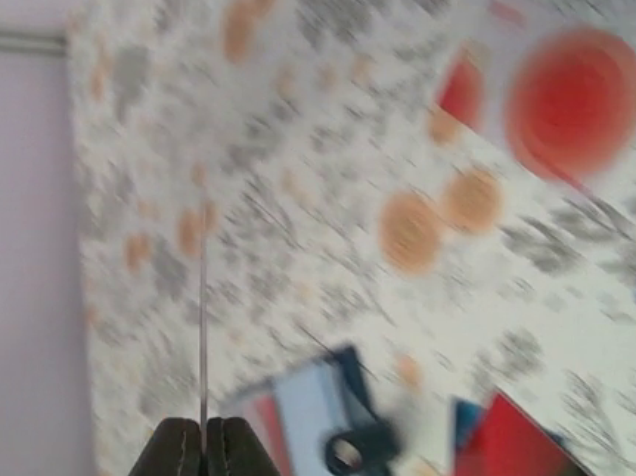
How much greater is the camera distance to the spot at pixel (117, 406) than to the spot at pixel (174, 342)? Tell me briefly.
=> Around 13.9 cm deeper.
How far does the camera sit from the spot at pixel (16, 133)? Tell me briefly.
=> Close to 82.4 cm.
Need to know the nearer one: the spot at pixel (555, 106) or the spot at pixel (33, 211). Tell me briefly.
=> Should be the spot at pixel (555, 106).
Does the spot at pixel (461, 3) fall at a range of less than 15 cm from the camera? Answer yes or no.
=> No
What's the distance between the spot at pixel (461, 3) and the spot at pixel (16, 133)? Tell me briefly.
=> 72.3 cm
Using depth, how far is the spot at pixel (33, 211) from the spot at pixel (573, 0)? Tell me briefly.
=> Close to 75.0 cm.
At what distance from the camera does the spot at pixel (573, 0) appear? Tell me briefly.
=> Estimated at 24.3 cm.
